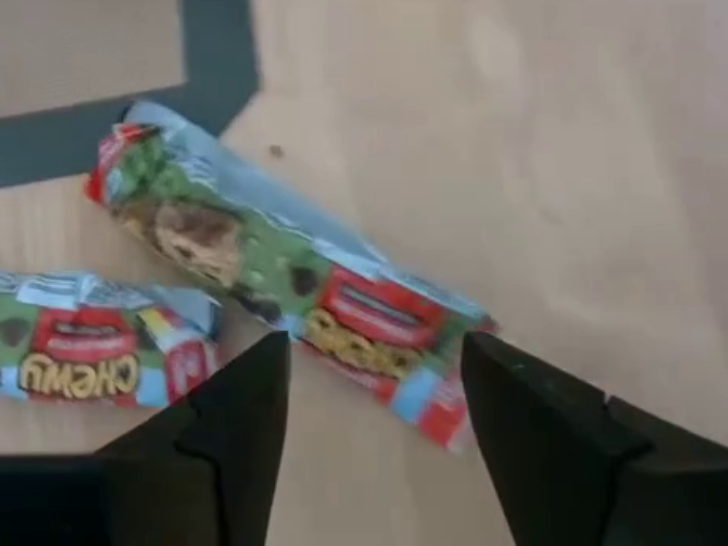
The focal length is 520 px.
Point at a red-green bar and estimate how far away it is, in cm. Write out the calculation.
Pixel: (287, 269)
Edge pixels: (261, 316), (328, 216)
Size in the image = sqrt((328 - 261)**2 + (316 - 216)**2) = 120 px
True size ~ 3.4 cm
Distance from the camera = focal length * true size / size in the image = 520 * 3.4 / 120 = 14.7 cm
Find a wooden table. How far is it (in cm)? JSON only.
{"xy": [580, 166], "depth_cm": 16.0}
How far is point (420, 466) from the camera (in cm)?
14.7
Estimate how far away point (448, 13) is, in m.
0.175
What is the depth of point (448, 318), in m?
0.133
